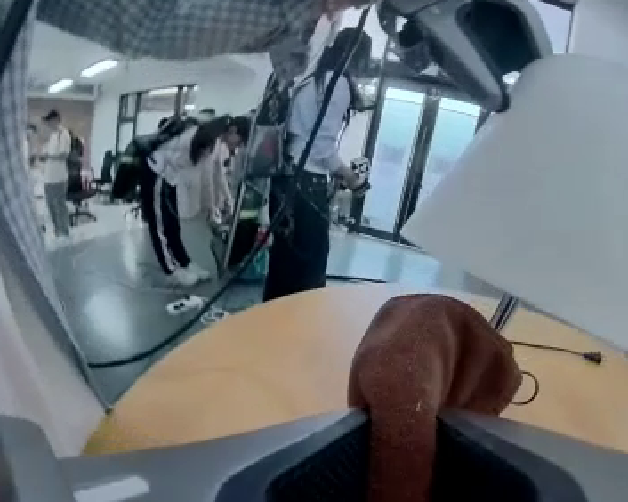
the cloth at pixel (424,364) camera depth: 0.090m
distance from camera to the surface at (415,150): 3.510m
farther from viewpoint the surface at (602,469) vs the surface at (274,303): the surface at (274,303)
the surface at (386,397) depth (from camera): 0.088m
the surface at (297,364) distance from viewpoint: 0.360m
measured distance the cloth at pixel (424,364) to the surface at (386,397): 0.019m
